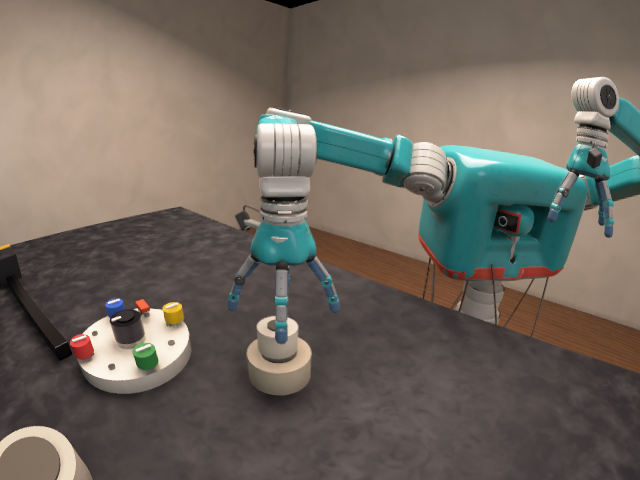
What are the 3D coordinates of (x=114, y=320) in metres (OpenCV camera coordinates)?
(-0.331, 0.130, 0.449)

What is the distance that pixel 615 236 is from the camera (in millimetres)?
1731

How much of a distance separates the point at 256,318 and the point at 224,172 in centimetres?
287.5

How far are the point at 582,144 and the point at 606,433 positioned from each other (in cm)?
46.3

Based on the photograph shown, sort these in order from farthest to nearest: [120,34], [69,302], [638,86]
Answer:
[120,34] > [638,86] > [69,302]

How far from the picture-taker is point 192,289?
0.72 meters

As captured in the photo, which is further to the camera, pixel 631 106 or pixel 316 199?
pixel 316 199

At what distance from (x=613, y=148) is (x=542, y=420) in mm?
2339

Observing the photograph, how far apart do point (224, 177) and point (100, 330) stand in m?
2.94

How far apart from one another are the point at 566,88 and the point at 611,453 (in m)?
2.46

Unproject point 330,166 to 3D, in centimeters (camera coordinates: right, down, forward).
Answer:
(11.0, -76.8, 338.7)

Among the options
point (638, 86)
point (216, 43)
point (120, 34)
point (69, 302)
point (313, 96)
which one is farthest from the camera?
point (313, 96)

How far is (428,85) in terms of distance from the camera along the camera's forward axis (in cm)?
248.0

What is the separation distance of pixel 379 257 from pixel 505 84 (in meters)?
1.85

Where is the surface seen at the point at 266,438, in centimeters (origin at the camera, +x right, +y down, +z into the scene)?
(-6.8, 25.1, 36.2)

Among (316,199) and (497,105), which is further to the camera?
(316,199)

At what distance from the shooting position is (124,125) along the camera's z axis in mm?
2323

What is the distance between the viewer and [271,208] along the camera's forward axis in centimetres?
38.7

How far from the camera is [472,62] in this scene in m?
2.17

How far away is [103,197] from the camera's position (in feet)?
7.70

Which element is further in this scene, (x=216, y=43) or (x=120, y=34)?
(x=216, y=43)

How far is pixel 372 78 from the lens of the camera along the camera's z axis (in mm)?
2810

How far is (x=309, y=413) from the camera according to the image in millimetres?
409
